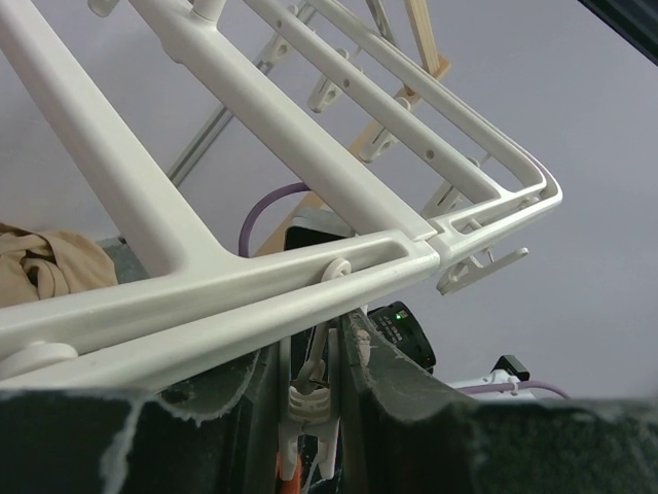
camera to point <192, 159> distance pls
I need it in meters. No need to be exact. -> about 0.93 m
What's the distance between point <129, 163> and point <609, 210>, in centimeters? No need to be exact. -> about 92 cm
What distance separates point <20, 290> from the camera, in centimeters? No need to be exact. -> about 57 cm
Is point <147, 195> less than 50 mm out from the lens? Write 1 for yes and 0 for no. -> 0
